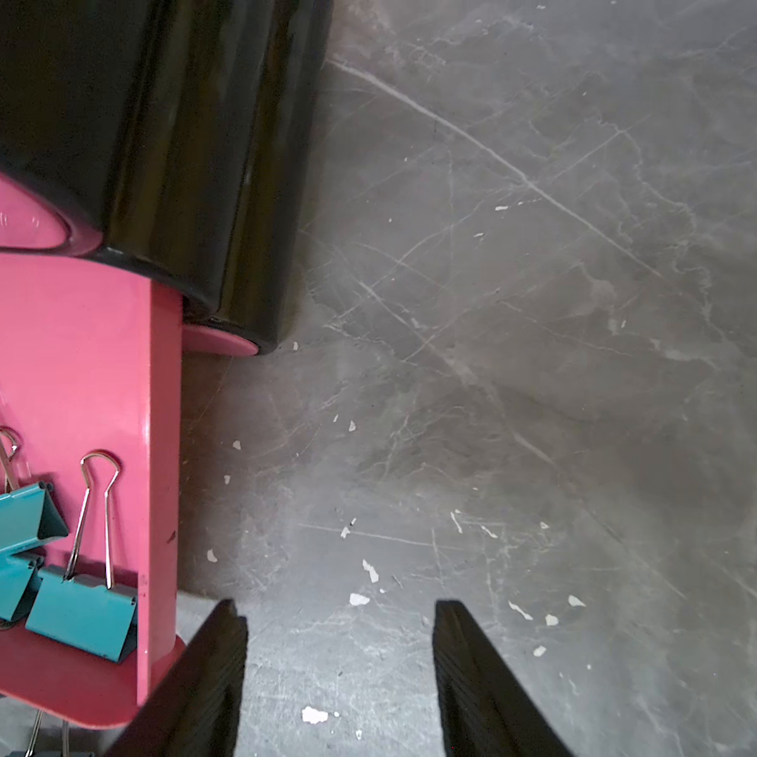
- approach-axis distance from the jaw tips to the blue binder clip located at <81, 613>: 0.063m.
- the blue binder clip located at <81, 613> side relative to gripper (left/right): Left.
